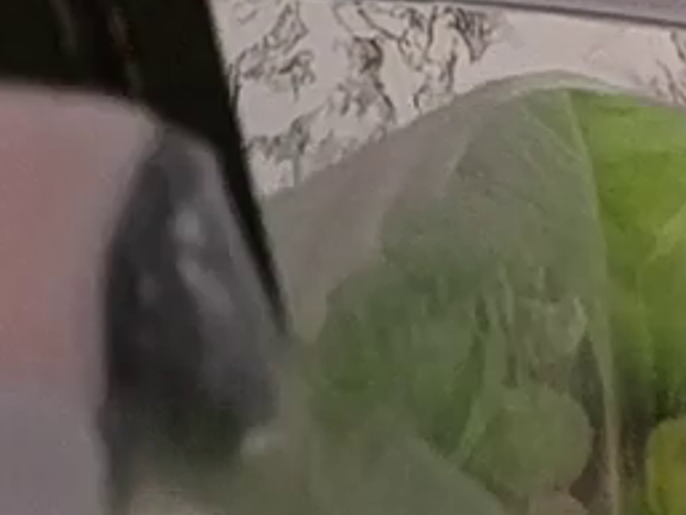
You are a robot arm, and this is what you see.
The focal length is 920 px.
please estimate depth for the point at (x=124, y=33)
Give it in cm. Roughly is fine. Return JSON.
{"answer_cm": 4}
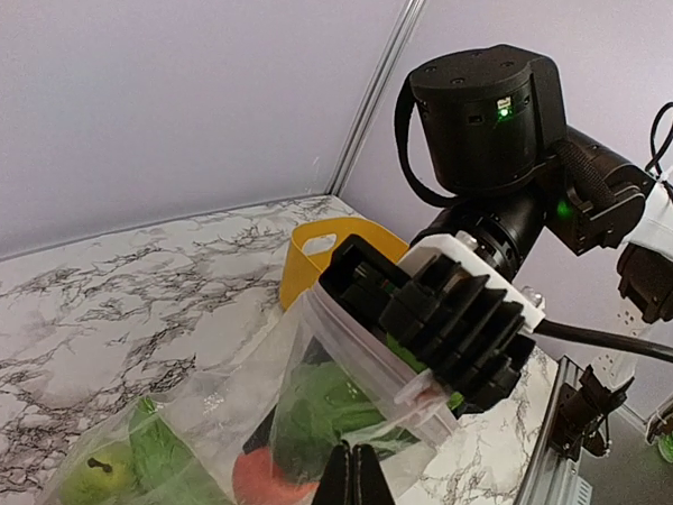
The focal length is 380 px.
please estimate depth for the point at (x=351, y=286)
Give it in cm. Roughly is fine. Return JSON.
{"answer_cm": 15}
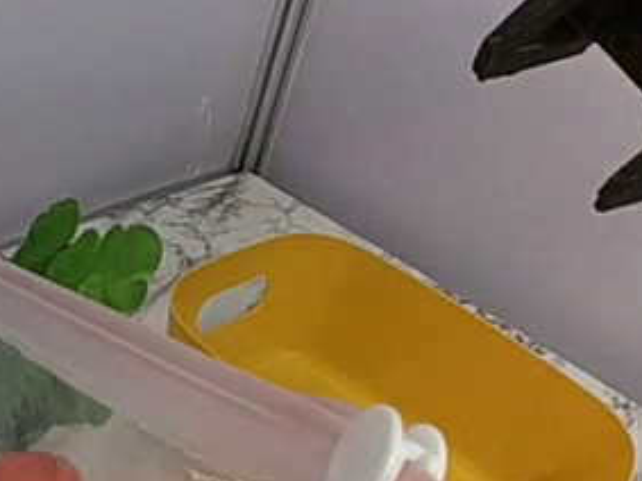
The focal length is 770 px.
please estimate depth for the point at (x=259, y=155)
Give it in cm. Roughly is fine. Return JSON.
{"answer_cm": 98}
